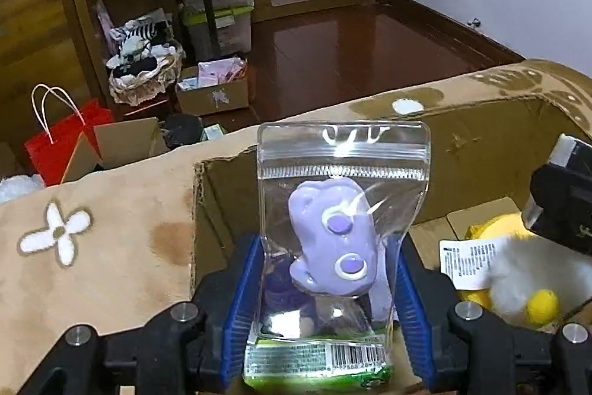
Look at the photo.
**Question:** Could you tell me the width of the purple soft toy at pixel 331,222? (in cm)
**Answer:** about 2.5 cm

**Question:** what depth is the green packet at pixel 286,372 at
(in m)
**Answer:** about 0.150 m

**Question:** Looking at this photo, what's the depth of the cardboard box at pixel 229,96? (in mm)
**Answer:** about 1155 mm

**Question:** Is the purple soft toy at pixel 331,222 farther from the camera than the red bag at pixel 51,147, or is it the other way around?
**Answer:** the red bag

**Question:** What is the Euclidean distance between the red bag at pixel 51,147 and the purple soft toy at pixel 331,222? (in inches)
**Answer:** about 30.8 in

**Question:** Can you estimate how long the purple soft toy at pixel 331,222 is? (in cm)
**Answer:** about 3.9 cm

